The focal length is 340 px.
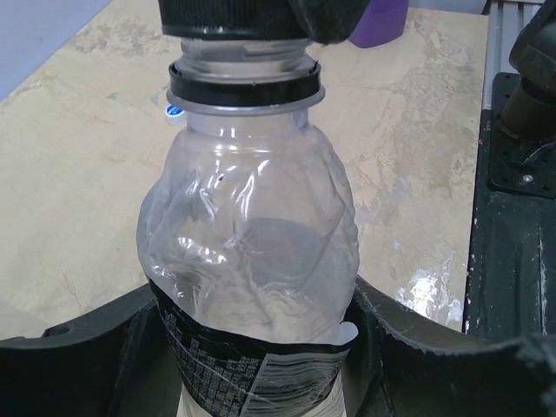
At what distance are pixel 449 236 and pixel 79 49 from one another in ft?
2.18

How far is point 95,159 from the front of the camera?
0.45m

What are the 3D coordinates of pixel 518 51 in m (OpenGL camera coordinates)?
(0.229, 0.155, -0.326)

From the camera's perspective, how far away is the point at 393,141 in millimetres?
426

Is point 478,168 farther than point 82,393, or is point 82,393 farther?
point 478,168

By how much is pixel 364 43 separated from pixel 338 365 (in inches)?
21.28

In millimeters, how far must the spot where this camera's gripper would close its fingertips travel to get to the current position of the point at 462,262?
267

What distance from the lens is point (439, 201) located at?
37.5 centimetres

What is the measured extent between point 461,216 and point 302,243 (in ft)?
1.13

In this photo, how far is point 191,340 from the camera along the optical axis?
7.9cm

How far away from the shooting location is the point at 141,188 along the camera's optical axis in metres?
0.42

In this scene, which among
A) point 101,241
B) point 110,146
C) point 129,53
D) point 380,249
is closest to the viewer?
point 380,249

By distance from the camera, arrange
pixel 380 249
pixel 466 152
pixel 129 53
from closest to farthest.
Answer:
pixel 380 249 → pixel 466 152 → pixel 129 53

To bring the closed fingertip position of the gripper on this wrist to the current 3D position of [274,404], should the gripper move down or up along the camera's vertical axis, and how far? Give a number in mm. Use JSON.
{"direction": "down", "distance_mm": 27}

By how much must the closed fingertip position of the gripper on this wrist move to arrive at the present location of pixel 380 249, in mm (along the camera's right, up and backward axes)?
(109, -16, -203)

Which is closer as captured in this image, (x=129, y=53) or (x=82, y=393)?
(x=82, y=393)

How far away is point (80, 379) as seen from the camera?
0.06 m

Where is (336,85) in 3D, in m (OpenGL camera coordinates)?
(0.077, 0.182, -0.490)

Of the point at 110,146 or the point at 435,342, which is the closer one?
the point at 435,342

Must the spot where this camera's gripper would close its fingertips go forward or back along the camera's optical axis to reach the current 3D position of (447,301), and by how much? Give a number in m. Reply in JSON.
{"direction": "forward", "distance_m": 0.169}

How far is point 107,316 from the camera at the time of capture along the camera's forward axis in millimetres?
84

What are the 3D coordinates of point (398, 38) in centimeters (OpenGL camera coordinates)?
(18.4, 27.6, -53.8)

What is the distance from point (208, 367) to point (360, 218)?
0.31m

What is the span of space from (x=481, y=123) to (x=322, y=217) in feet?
1.45

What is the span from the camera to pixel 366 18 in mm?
497

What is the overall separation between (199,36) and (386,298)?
0.275 feet

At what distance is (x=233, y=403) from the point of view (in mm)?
87
